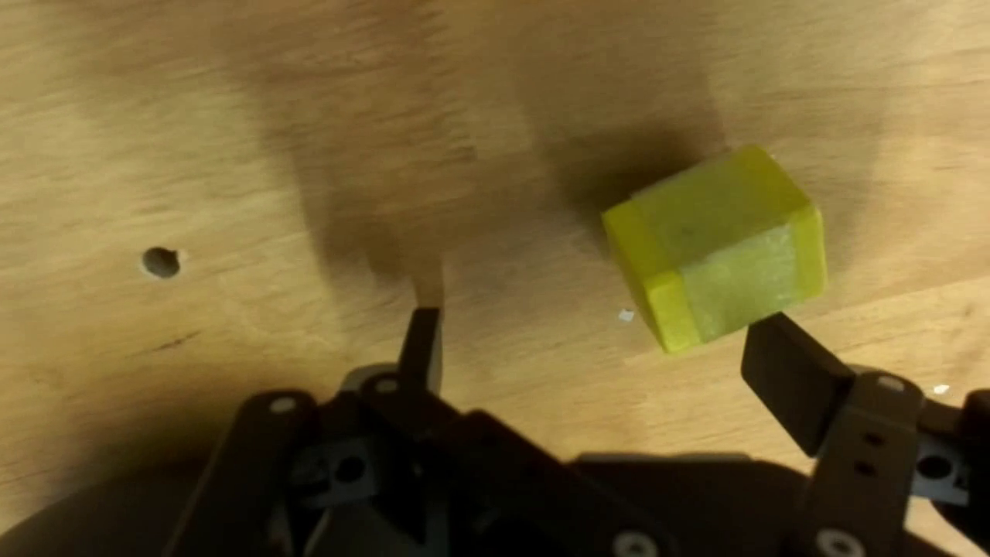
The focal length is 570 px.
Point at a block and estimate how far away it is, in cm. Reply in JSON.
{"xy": [715, 247], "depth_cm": 12.3}
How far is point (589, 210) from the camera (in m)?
0.161
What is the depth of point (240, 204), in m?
0.149
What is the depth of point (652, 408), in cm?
20.4
